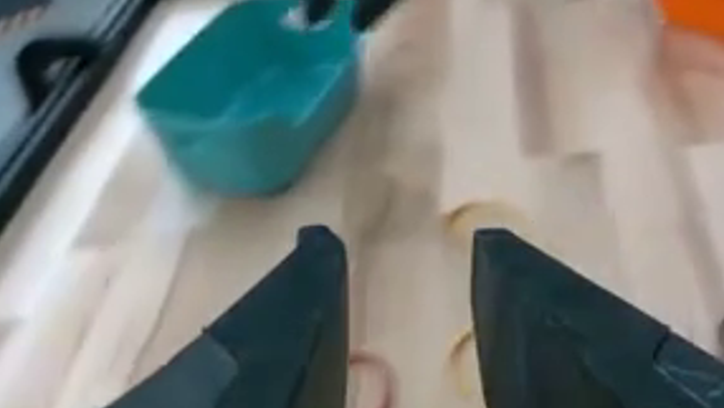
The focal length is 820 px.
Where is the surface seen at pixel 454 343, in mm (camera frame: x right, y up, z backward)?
(41, -62, -382)

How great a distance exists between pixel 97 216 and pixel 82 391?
0.137 meters

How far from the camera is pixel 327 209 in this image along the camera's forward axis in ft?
1.542

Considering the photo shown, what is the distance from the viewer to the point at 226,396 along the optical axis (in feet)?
0.212

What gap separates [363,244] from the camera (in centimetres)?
44.2

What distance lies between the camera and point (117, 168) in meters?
0.540

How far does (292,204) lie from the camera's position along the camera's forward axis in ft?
1.574

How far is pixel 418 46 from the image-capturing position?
592 millimetres

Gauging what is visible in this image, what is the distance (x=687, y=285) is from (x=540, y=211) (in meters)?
0.083

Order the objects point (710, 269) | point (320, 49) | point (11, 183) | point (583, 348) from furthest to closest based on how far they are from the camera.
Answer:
point (320, 49) → point (11, 183) → point (710, 269) → point (583, 348)

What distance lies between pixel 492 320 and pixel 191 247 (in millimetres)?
386

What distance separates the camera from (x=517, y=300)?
0.087m

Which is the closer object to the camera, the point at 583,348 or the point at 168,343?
the point at 583,348

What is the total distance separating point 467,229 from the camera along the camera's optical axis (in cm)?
43.7

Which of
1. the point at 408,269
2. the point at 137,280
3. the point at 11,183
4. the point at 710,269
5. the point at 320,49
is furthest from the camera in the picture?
the point at 320,49

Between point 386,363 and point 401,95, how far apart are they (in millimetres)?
222

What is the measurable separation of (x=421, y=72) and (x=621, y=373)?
506 millimetres

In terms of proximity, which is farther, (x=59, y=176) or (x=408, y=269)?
(x=59, y=176)

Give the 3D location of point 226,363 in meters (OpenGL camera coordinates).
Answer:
(-0.011, -0.013, -0.071)

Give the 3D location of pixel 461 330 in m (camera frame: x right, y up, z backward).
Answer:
(0.046, -0.057, -0.387)

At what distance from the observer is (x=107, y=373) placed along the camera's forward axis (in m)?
0.404

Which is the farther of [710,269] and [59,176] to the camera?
[59,176]

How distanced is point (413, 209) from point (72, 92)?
0.298 meters
